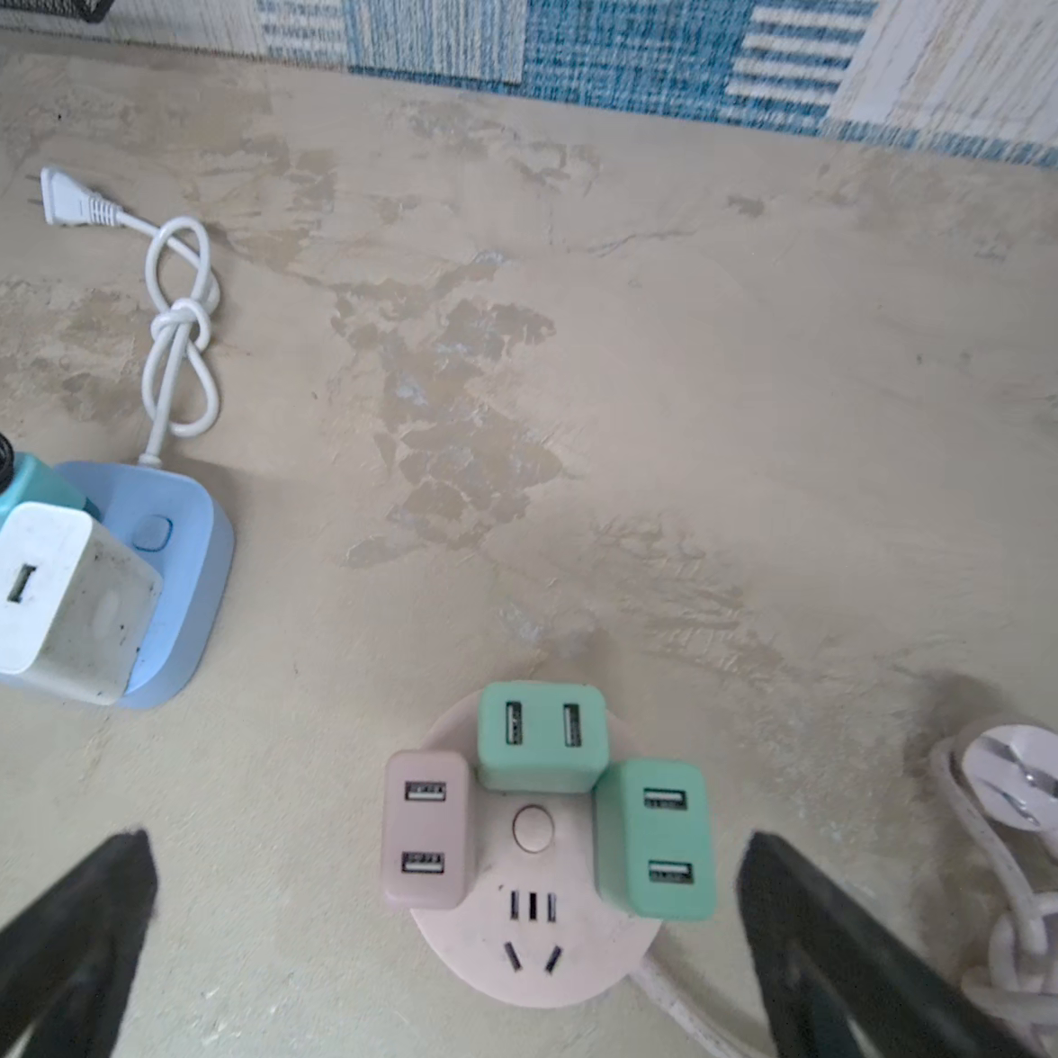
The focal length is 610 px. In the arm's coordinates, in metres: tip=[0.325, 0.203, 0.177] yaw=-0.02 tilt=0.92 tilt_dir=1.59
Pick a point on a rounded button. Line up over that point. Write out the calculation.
Rounded button: at (536, 829)
Where the gripper would land: (462, 871)
Gap right in the picture: about 0.026 m
Gap up in the picture: about 0.013 m
Picture right, in the arm's axes = (cos(yaw), sin(yaw)) = (cos(-0.02), sin(-0.02)) = (1.000, -0.020)
Picture up, in the arm's axes = (-sin(yaw), cos(yaw)) = (0.020, 1.000)
Move = gap right * picture right + gap up * picture up = 0.026 * (1.000, -0.020) + 0.013 * (0.020, 1.000) = (0.026, 0.012) m
Target = tip + move = (0.325, 0.203) + (0.026, 0.012) = (0.351, 0.215) m
Distance to move = sqrt(0.026^2 + 0.012^2) = 0.029 m
Lined up to begin with (within 0.02 m)? 0.029 >= 0.02, so no
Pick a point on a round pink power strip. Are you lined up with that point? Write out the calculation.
Round pink power strip: at (536, 942)
Where the gripper would land: (462, 871)
Gap right in the picture: about 0.024 m
Gap up in the picture: about -0.021 m
Picture right, in the arm's axes = (cos(yaw), sin(yaw)) = (cos(-0.02), sin(-0.02)) = (1.000, -0.020)
Picture up, in the arm's axes = (-sin(yaw), cos(yaw)) = (0.020, 1.000)
Move = gap right * picture right + gap up * picture up = 0.024 * (1.000, -0.020) + (-0.021) * (0.020, 1.000) = (0.024, -0.021) m
Target = tip + move = (0.325, 0.203) + (0.024, -0.021) = (0.349, 0.182) m
Distance to move = sqrt(0.024^2 + (-0.021)^2) = 0.032 m
Lined up (within 0.02 m)? 0.032 >= 0.02, so no
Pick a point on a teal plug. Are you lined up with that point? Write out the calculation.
Teal plug: at (650, 796)
Where the gripper would land: (462, 871)
Gap right in the picture: about 0.056 m
Gap up in the picture: about 0.019 m
Picture right, in the arm's axes = (cos(yaw), sin(yaw)) = (cos(-0.02), sin(-0.02)) = (1.000, -0.020)
Picture up, in the arm's axes = (-sin(yaw), cos(yaw)) = (0.020, 1.000)
Move = gap right * picture right + gap up * picture up = 0.056 * (1.000, -0.020) + 0.019 * (0.020, 1.000) = (0.056, 0.018) m
Target = tip + move = (0.325, 0.203) + (0.056, 0.018) = (0.381, 0.221) m
Distance to move = sqrt(0.056^2 + 0.018^2) = 0.059 m
Lined up (within 0.02 m)? 0.059 >= 0.02, so no
